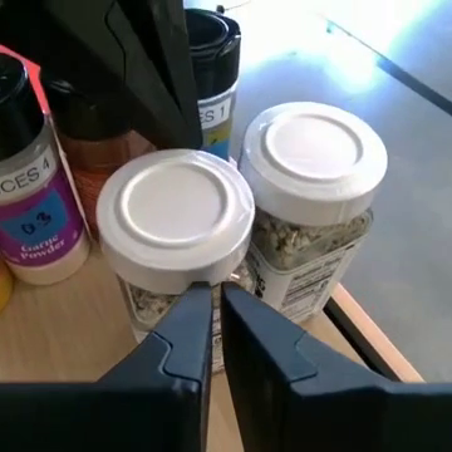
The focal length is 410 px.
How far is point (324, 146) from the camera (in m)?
0.126
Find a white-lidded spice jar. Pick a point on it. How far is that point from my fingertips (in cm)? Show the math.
Where the fingertips would meet: pixel (217, 298), depth ≈ 10.9 cm
White-lidded spice jar: pixel (175, 209), depth ≈ 11.1 cm
Forward = object depth - fingertip depth = 11.1 - 10.9 = 0.2 cm
Right of the fingertips ≈ -1.1 cm
Down from the fingertips ≈ -2.4 cm
Distance = sqrt(forward^2 + right^2 + down^2) = sqrt(0.2^2 + (-1.1)^2 + (-2.4)^2) = 2.6 cm
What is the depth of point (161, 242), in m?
0.104
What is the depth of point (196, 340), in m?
0.071
